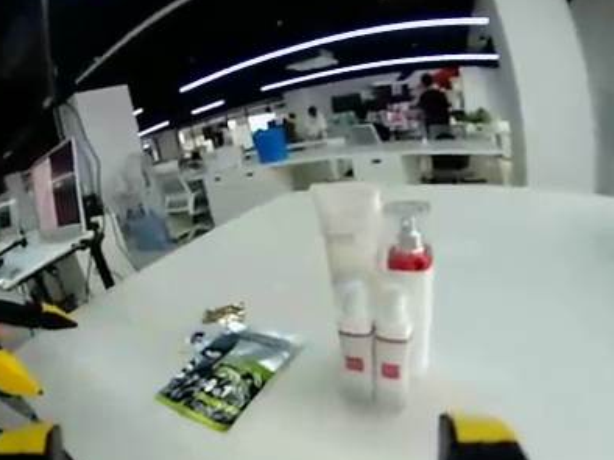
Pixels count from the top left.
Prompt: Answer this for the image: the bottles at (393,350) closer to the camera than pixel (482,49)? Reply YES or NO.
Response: YES

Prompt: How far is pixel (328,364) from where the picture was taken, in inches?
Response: 13.0

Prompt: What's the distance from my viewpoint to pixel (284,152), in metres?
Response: 3.214

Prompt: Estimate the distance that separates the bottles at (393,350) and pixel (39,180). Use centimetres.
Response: 100.6

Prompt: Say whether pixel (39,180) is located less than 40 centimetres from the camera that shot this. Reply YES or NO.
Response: NO

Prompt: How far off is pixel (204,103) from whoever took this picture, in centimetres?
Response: 536.6

